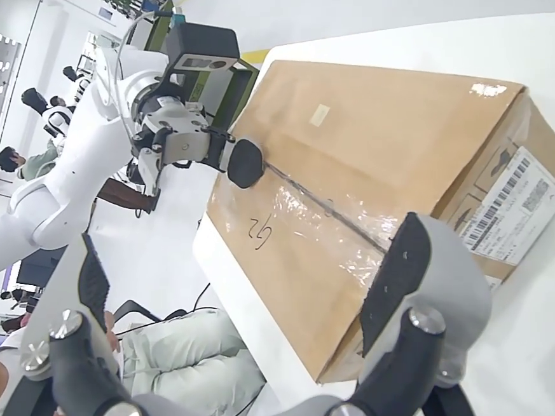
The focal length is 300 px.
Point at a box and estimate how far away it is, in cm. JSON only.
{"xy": [363, 147], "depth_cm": 23.8}
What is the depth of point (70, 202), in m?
0.49
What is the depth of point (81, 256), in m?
0.10
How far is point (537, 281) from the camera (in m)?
0.25
